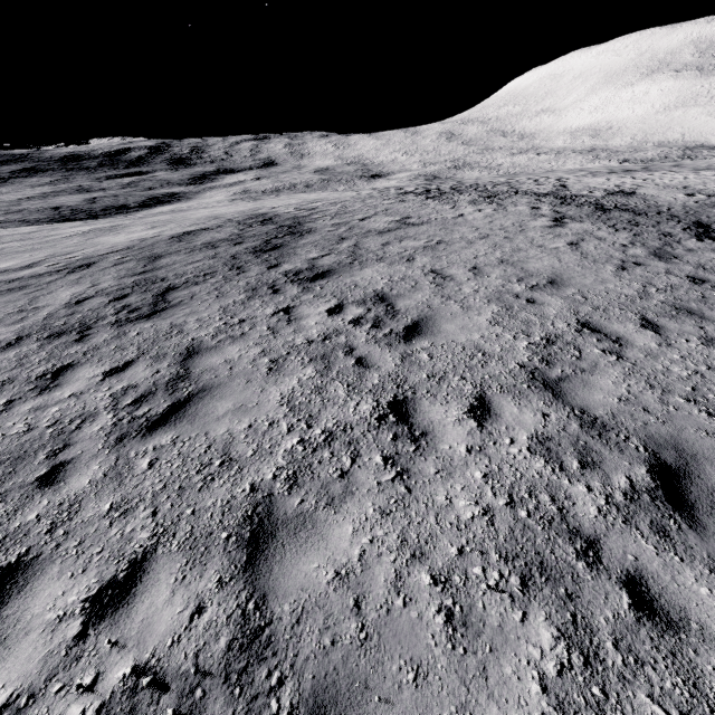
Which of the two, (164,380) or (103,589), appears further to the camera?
(164,380)

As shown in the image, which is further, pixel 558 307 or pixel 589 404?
pixel 558 307

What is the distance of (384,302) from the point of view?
786 cm

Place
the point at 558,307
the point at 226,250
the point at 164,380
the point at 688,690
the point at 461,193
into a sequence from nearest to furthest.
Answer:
the point at 688,690
the point at 164,380
the point at 558,307
the point at 226,250
the point at 461,193

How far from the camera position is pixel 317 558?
3.06m

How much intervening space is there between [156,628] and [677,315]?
878 cm

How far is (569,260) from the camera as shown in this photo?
964 cm

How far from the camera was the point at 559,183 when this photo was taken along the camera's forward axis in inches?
1044

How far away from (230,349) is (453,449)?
4288mm

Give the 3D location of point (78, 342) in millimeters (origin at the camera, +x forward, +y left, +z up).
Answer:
(7066, 5510, 298)

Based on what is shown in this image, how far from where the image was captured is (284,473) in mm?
3885

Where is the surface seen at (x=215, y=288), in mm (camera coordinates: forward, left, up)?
(9375, 3735, 1802)

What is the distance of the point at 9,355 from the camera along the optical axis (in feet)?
22.1

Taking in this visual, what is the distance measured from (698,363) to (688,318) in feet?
5.71

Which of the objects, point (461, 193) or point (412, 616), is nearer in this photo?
point (412, 616)

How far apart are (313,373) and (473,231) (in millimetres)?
10554

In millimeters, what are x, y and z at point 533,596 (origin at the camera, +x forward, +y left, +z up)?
(2715, -1336, -1811)

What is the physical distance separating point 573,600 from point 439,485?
1.34 meters

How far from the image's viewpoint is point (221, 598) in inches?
111

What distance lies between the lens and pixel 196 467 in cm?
403

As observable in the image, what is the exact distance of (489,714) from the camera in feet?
7.14

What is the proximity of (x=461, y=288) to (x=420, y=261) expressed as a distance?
244cm

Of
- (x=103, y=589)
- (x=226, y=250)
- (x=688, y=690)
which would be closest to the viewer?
(x=688, y=690)
